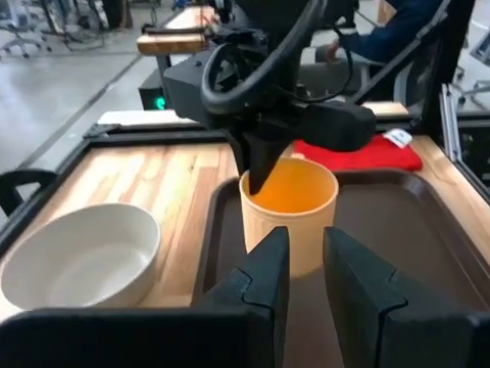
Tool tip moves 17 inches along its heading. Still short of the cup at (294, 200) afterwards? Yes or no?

no

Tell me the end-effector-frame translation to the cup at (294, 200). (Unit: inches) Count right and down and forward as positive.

[0.1, 2.9, 8.6]

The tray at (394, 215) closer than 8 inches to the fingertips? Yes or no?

no

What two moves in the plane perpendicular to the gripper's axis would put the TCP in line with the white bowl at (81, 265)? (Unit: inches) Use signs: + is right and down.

[-10.9, 7.6]

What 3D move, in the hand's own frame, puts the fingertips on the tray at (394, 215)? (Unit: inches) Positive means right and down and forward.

[6.5, 6.3, 14.5]

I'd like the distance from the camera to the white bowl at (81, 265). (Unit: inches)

17.3

